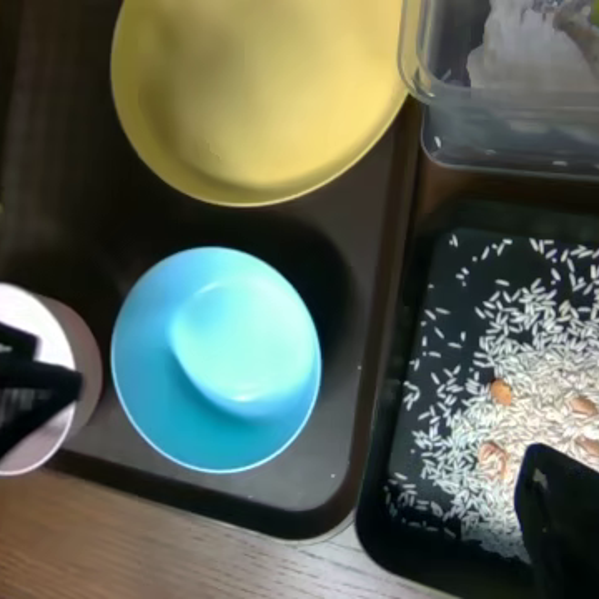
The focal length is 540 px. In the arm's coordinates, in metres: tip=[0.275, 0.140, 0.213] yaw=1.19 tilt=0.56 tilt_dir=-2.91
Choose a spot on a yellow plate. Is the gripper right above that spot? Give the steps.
Yellow plate: at (257, 89)
Spot straight below the gripper: (374, 368)
Offset right in the picture ≈ -0.068 m
Offset up in the picture ≈ 0.165 m
Picture right, in the arm's axes = (cos(yaw), sin(yaw)) = (cos(1.19), sin(1.19)) = (0.372, 0.928)
Picture up, in the arm's axes = (-sin(yaw), cos(yaw)) = (-0.928, 0.372)
Move = offset right · picture right + offset up · picture up = -0.068 · (0.372, 0.928) + 0.165 · (-0.928, 0.372) = (-0.178, -0.002) m
Goal = tip + move = (0.275, 0.140) + (-0.178, -0.002) = (0.097, 0.138) m
Distance to move = √((-0.178)² + (-0.002)²) = 0.178 m
Lined up (within 0.02 m)? 0.178 ≥ 0.02, so no
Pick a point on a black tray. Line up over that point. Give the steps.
Black tray: at (441, 563)
Spot straight below the gripper: (374, 368)
Offset right in the picture ≈ 0.036 m
Offset up in the picture ≈ -0.101 m
Picture right, in the arm's axes = (cos(yaw), sin(yaw)) = (cos(1.19), sin(1.19)) = (0.372, 0.928)
Picture up, in the arm's axes = (-sin(yaw), cos(yaw)) = (-0.928, 0.372)
Move = offset right · picture right + offset up · picture up = 0.036 · (0.372, 0.928) + (-0.101) · (-0.928, 0.372) = (0.107, -0.004) m
Goal = tip + move = (0.275, 0.140) + (0.107, -0.004) = (0.382, 0.136) m
Distance to move = √(0.107² + (-0.004)²) = 0.107 m
Already lined up (within 0.02 m)? 0.107 ≥ 0.02, so no
